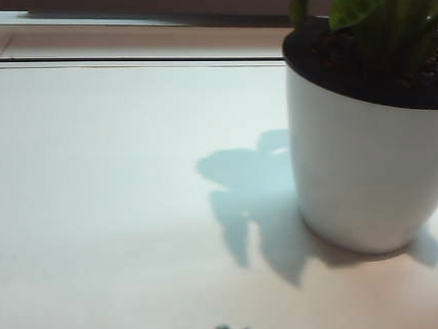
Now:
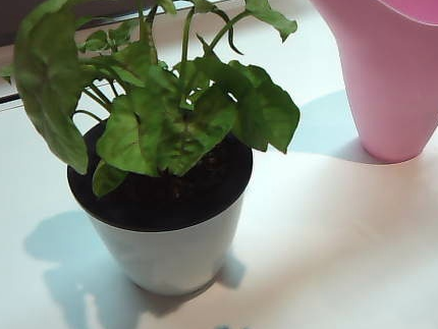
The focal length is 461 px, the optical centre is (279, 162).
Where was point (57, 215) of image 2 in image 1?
[236, 149]
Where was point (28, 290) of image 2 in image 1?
[192, 203]
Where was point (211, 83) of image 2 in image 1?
out of view
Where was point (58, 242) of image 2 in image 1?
[231, 172]
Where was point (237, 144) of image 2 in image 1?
out of view
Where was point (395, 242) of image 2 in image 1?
out of view
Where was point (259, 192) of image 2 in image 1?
out of view
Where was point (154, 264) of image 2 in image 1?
[354, 175]
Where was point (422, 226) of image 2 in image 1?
out of view
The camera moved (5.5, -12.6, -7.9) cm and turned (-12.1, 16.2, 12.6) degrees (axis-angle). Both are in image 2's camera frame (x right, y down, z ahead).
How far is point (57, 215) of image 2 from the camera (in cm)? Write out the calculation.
In image 1: (236, 149)
Lens distortion: small
Corrected for the turn = (236, 149) rotated by (12.1, -16.2, -12.6) degrees = (81, 71)
Shift in y = 71 − 215 = -144 px
Pixels from centre = 71 − 162 = -91 px
Depth = (focal length × move down − pixels from centre × move ahead) ÷ shift = (461 × (-12.6) − (-91) × (-7.9)) ÷ (-144) = (-5808.6 − 718.9) ÷ (-144) = -6527.5 ÷ (-144) = 45.3 cm
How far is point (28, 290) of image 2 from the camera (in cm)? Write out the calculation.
In image 1: (192, 203)
Lens distortion: small
Corrected for the turn = (192, 203) rotated by (12.1, -16.2, -12.6) degrees = (48, 140)
Shift in y = 140 − 290 = -150 px
Pixels from centre = 140 − 162 = -22 px
Depth = (focal length × move down − pixels from centre × move ahead) ÷ shift = (461 × (-12.6) − (-22) × (-7.9)) ÷ (-150) = (-5808.6 − 173.8) ÷ (-150) = -5982.4 ÷ (-150) = 39.9 cm
